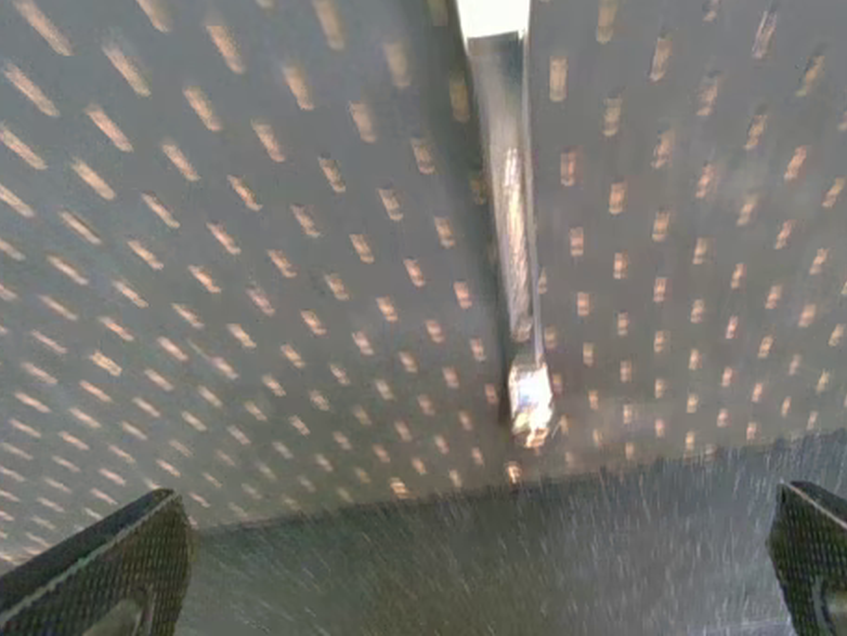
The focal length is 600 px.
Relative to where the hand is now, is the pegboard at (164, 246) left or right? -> left
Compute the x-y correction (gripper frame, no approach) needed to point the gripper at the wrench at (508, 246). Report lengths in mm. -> right 6 millimeters / up 6 millimeters
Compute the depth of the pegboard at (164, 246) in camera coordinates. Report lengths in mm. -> 184 millimeters
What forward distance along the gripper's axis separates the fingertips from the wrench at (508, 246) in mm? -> 107 millimeters
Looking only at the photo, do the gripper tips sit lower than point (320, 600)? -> no
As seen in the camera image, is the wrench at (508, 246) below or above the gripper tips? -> above
